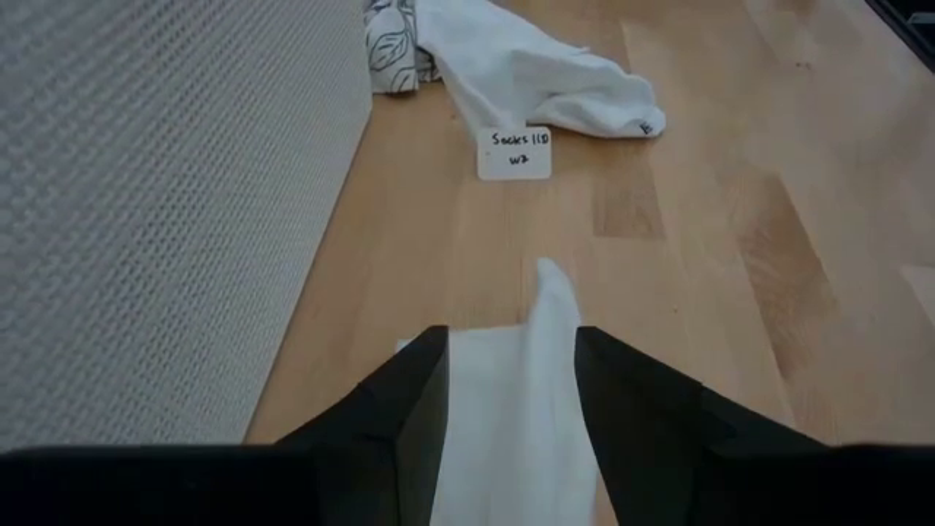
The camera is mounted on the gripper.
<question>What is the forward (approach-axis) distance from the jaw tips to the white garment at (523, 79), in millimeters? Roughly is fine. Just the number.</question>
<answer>256</answer>
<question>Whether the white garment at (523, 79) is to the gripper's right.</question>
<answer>yes</answer>
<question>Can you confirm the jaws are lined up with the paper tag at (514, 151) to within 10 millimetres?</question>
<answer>no</answer>
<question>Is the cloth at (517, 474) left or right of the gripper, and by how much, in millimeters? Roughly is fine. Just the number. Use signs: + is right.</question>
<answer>8</answer>
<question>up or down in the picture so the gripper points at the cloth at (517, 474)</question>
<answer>down</answer>
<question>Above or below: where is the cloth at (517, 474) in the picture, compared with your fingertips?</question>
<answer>below</answer>
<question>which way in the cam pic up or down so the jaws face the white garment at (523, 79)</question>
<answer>up</answer>
